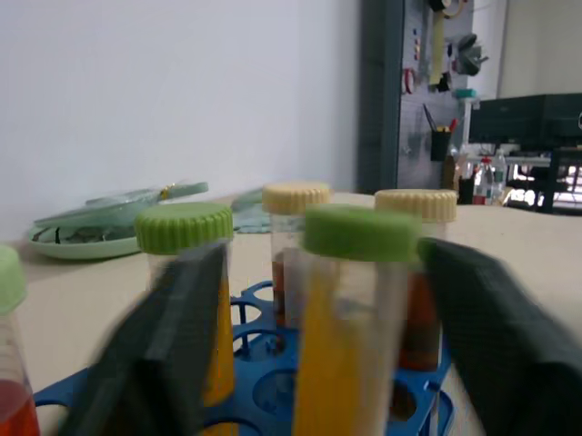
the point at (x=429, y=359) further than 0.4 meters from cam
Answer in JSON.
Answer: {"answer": false}
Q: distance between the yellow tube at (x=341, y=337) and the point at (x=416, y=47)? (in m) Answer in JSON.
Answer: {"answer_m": 1.409}
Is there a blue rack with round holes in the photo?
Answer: Yes, there is.
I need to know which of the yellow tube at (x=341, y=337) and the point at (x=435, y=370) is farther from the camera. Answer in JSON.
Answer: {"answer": "point at (x=435, y=370)"}
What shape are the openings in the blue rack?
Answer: Round
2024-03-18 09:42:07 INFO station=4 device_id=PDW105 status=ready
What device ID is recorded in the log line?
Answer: PDW105
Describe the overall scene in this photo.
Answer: Several clear tubes with green or beige caps hold yellow or dark reddish liquid on a pale table, some of them standing in a blue rack. Dark, blurry gripper fingers reach in around a green-capped tube in the foreground. Behind them are a pale green dish, a white panel, a tool board and a dark monitor.
